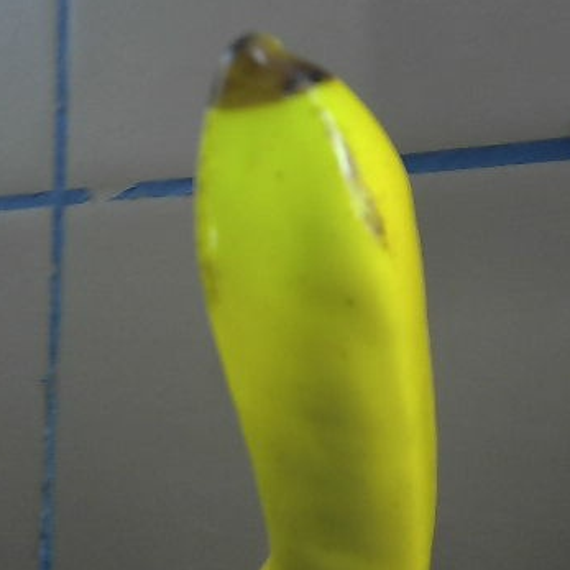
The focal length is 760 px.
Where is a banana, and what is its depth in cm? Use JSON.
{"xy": [306, 227], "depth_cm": 11.4}
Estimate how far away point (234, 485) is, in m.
0.390
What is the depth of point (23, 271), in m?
0.478
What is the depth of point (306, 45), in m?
0.397
